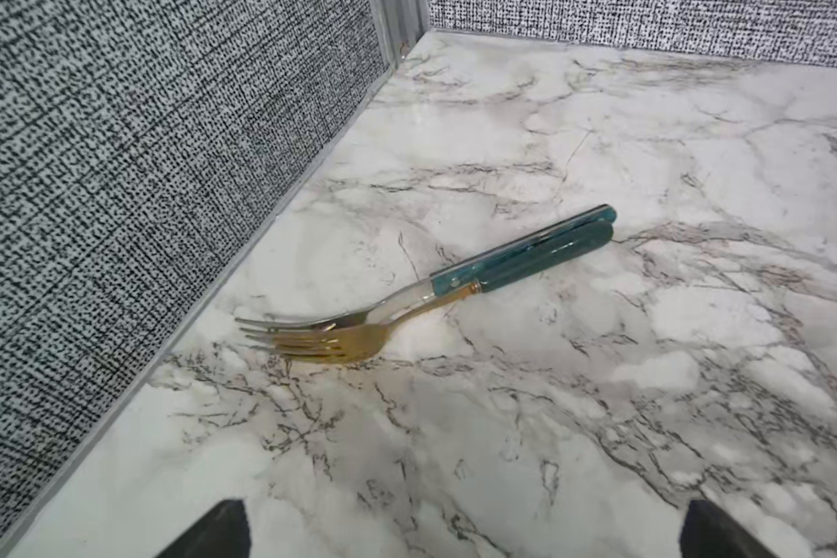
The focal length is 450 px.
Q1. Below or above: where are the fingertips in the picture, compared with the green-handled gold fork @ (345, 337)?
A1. Below.

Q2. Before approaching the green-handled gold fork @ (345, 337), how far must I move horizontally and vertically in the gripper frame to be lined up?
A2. Left: 5 cm, down: 4 cm.

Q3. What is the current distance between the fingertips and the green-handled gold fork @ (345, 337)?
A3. Roughly 13 cm.

